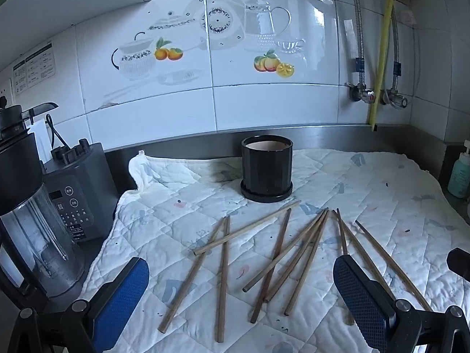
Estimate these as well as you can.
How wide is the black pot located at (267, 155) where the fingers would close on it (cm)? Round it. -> Close to 10 cm.
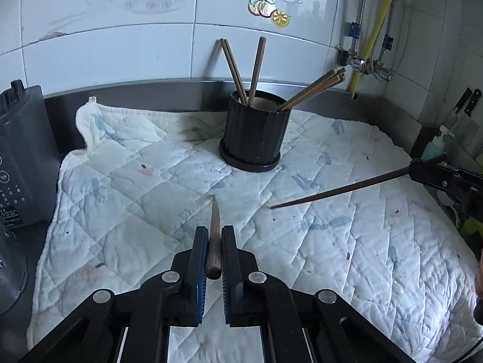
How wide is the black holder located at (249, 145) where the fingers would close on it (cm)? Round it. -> Close to 10 cm.
